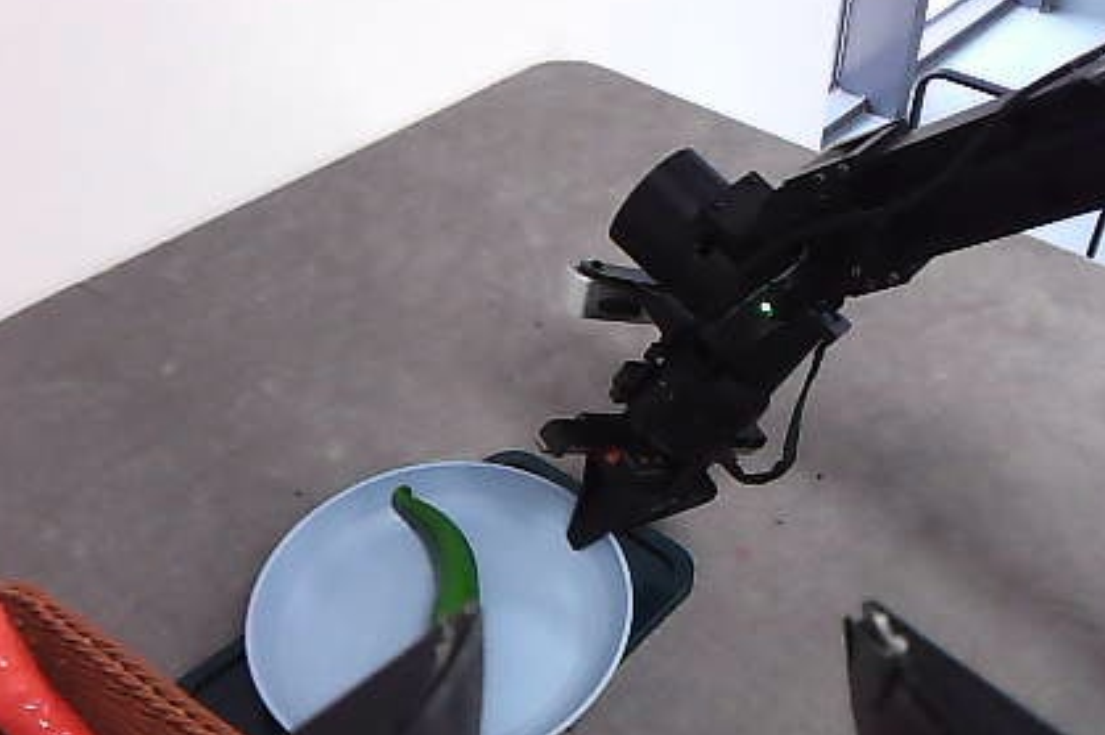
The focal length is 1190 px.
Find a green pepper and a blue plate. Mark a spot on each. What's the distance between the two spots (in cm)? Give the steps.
Green pepper: pixel (449, 549), depth ~ 70.2 cm
Blue plate: pixel (344, 594), depth ~ 67.9 cm
Offset in the image plane ~ 6.0 cm
Depth offset = 70.2 - 67.9 = 2.3 cm
Straight-line distance = sqrt(offset in the image plane**2 + depth offset**2) = sqrt(6.0**2 + 2.3**2) = 6.4 cm
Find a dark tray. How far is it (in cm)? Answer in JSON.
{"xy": [660, 567], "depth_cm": 70.6}
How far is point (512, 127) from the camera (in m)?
1.11
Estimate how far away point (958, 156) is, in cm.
47.7
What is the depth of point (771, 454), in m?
0.80
